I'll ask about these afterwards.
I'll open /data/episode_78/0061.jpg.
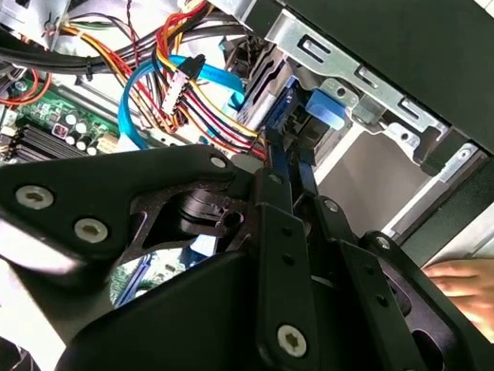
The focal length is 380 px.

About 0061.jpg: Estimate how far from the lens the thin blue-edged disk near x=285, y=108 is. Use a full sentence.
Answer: The depth of the thin blue-edged disk near x=285, y=108 is 16.5 centimeters.
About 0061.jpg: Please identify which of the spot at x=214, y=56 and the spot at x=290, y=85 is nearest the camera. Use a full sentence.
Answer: Of the spot at x=214, y=56 and the spot at x=290, y=85, nearest the camera position is the spot at x=290, y=85.
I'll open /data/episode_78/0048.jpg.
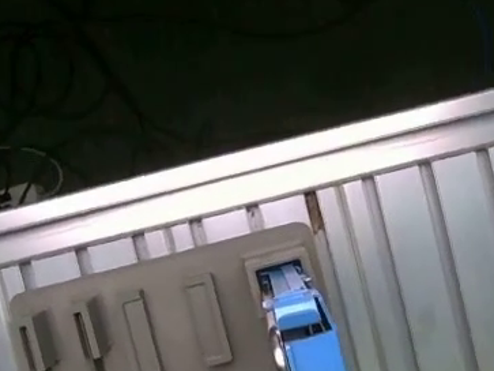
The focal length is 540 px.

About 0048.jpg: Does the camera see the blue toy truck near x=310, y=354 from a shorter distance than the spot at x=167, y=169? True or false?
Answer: True.
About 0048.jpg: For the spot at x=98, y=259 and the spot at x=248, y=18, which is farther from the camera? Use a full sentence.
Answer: Between the spot at x=98, y=259 and the spot at x=248, y=18, the one lying at greater depth is the spot at x=248, y=18.
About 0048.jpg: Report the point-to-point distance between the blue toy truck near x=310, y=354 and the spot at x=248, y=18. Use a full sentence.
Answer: The spot at x=248, y=18 lies at a distance from the blue toy truck near x=310, y=354 of about 108.8 centimeters.
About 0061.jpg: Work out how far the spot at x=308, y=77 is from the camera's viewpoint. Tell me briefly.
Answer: The spot at x=308, y=77 is at a depth of 15.9 centimeters.
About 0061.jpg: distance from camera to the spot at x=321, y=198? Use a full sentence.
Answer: The distance between the camera and the spot at x=321, y=198 comes out to 12.8 centimeters.
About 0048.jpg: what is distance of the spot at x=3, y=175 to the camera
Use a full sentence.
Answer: The camera is separated from the spot at x=3, y=175 by 120.7 centimeters.
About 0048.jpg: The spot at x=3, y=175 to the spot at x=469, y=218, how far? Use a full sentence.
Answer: A string stretched from the spot at x=3, y=175 to the spot at x=469, y=218 would measure 109.6 centimeters.
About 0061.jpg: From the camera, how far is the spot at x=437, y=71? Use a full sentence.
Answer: The spot at x=437, y=71 lies at roughly 13.5 centimeters from the camera.
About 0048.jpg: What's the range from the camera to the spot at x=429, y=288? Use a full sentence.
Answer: The spot at x=429, y=288 lies at roughly 36.0 centimeters from the camera.
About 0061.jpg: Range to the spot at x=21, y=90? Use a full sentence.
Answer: The camera sees the spot at x=21, y=90 at a depth of 29.9 centimeters.
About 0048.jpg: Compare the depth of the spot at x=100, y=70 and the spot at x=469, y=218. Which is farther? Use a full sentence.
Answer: As for the spot at x=100, y=70 and the spot at x=469, y=218, the farther away is the spot at x=100, y=70.
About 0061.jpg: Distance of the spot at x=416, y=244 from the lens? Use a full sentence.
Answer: The distance between the lens and the spot at x=416, y=244 is 17.4 centimeters.
